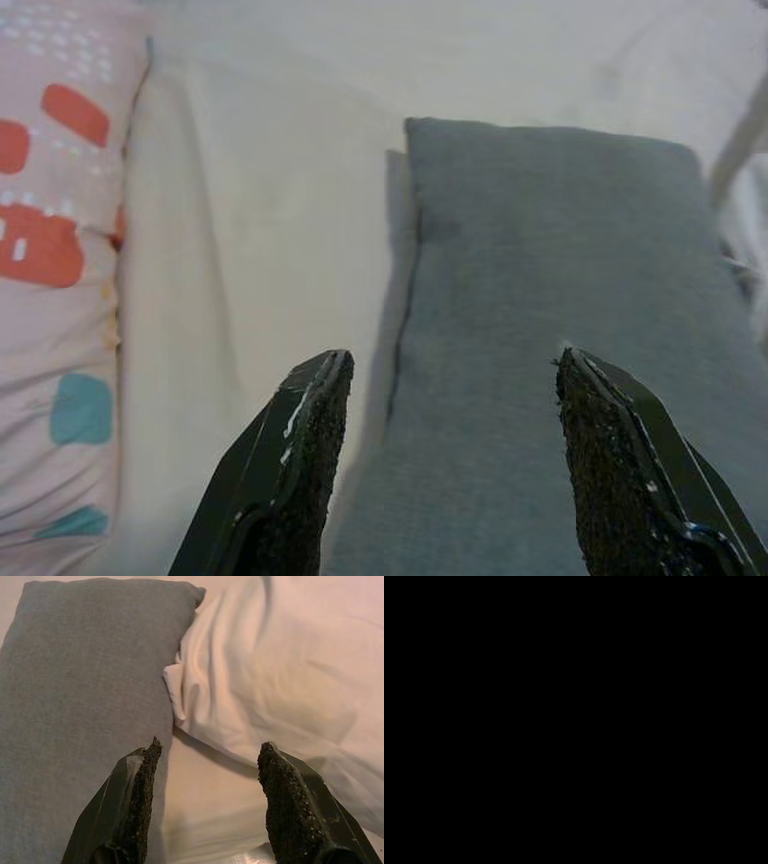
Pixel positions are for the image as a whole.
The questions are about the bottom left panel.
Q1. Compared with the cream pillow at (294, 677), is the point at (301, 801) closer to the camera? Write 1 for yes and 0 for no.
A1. 1

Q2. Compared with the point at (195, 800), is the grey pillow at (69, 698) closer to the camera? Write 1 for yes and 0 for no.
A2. 1

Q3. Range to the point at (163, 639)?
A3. Roughly 32.4 cm.

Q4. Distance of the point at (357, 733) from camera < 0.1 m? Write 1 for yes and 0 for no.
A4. 0

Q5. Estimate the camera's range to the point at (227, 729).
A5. Roughly 29.8 cm.

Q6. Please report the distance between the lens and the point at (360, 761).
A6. Roughly 23.7 cm.

